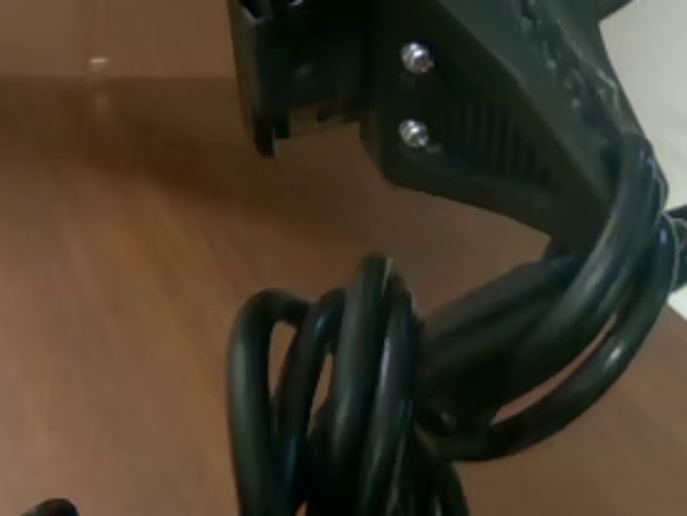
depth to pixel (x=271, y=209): 82.2 cm.
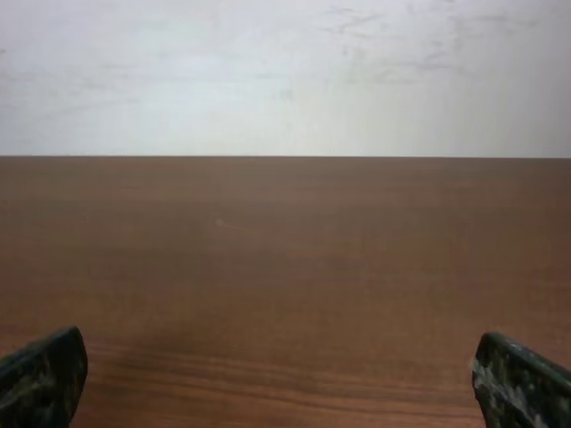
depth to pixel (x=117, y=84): 60.5 cm.
